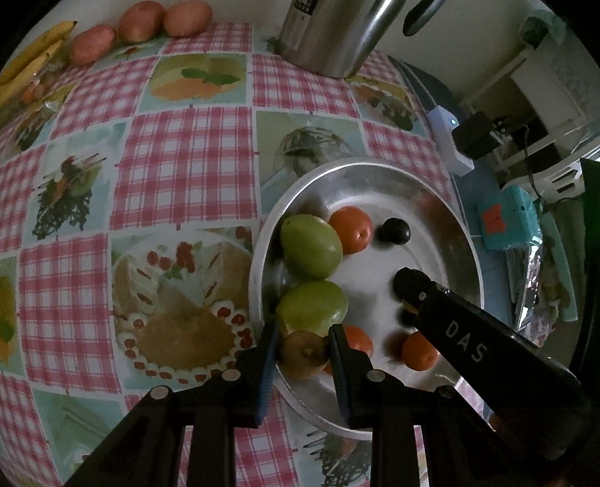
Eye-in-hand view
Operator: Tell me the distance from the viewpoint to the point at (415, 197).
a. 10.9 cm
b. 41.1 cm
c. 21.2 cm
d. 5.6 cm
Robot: c
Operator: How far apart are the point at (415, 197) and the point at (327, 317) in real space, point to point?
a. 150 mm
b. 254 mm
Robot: a
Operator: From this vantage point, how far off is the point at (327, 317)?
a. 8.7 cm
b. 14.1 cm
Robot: b
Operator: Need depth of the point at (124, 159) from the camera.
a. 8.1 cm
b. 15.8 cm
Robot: b
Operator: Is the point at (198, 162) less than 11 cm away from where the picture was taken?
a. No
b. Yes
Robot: a
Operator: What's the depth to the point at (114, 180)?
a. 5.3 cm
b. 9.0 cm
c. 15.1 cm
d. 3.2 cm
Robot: c
